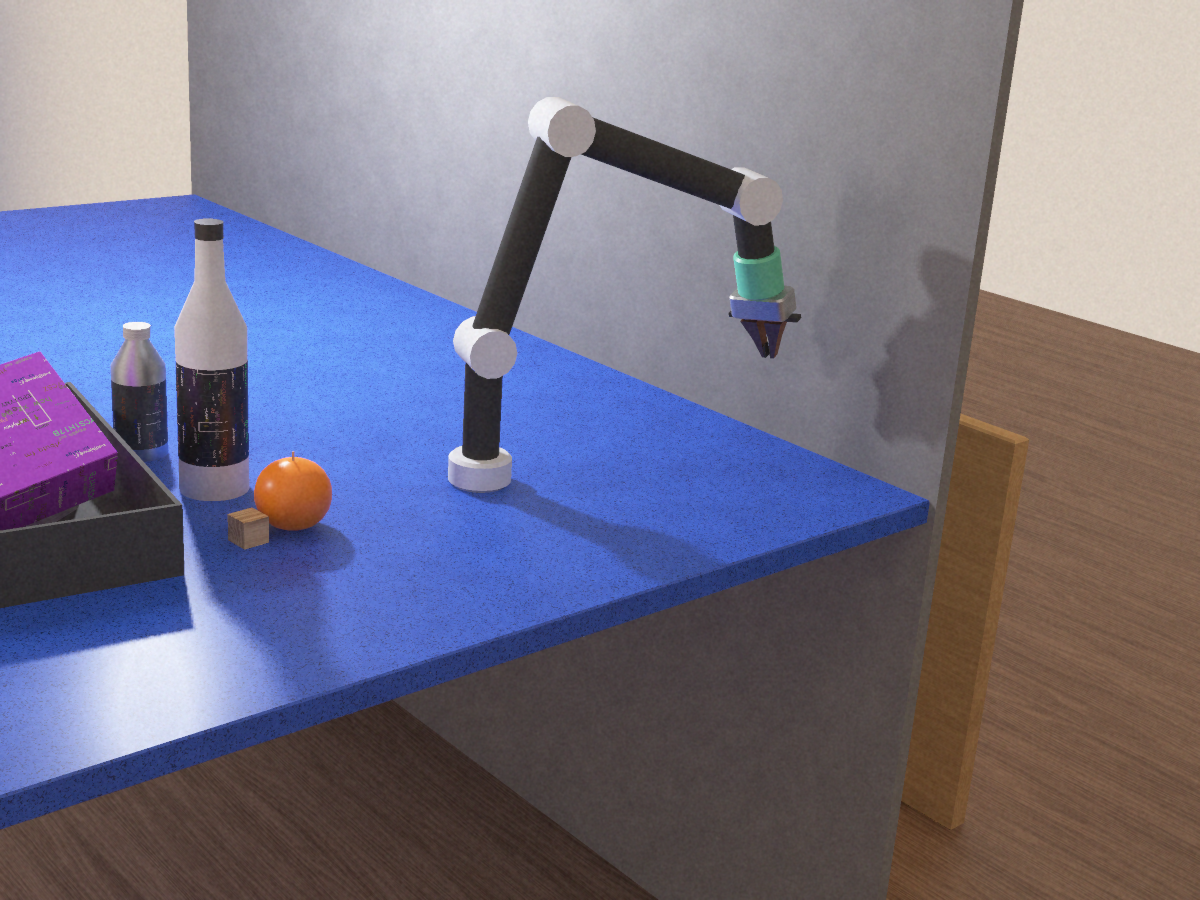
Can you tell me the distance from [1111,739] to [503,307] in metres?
1.76

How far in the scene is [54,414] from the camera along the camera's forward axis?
1.59 m

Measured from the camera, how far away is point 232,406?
1.71 m

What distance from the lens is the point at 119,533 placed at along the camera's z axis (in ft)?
4.95

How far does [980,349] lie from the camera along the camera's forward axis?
5378mm

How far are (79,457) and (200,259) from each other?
0.25m

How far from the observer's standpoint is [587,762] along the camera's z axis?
250.1cm

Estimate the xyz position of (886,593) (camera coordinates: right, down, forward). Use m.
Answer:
(0.352, 0.176, 1.957)

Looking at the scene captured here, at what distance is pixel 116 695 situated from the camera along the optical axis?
1.34 metres

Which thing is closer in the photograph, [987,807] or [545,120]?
[545,120]

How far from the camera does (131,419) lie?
1810mm

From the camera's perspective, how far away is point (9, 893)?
233.7 centimetres

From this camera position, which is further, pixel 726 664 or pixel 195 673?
pixel 726 664

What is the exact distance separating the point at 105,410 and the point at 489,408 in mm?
528

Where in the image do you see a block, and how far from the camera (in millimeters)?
(248, 528), 1621 millimeters

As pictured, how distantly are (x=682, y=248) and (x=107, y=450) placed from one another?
2.789 ft

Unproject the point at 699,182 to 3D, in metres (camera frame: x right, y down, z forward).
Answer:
(0.111, -0.299, 1.781)
